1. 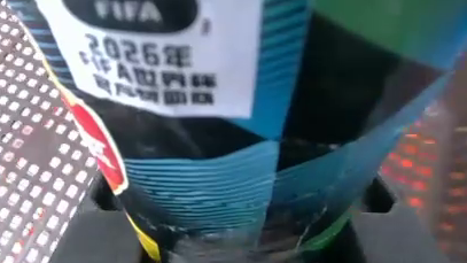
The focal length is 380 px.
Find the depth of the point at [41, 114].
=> 0.273 meters
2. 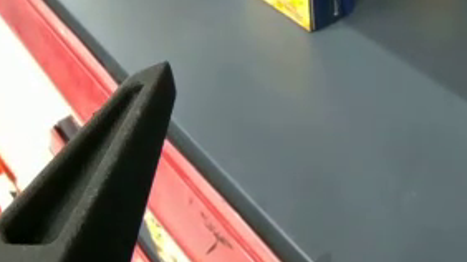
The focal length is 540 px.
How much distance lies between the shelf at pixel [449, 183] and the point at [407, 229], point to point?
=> 0.034 meters
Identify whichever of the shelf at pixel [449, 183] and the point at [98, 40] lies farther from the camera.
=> the point at [98, 40]
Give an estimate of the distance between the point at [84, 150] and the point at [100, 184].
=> 0.011 meters
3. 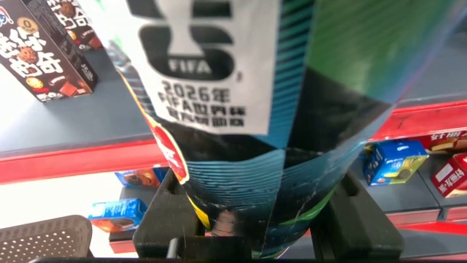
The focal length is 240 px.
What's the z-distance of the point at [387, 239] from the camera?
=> 0.068 meters
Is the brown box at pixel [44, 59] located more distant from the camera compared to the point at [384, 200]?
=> no
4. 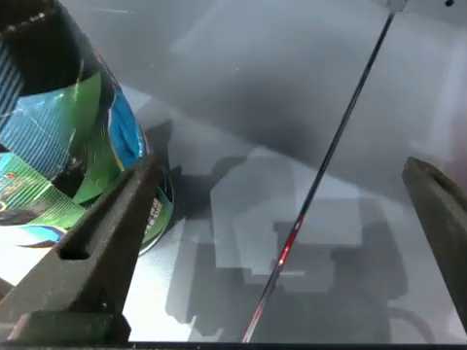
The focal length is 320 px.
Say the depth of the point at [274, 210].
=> 0.185 meters
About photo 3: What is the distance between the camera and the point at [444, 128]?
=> 0.306 meters
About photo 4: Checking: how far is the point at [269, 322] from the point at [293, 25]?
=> 0.214 meters
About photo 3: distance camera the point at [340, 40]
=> 0.033 meters
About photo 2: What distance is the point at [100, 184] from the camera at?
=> 0.092 meters
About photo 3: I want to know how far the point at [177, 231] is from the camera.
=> 0.073 meters
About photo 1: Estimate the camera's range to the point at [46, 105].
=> 0.276 meters
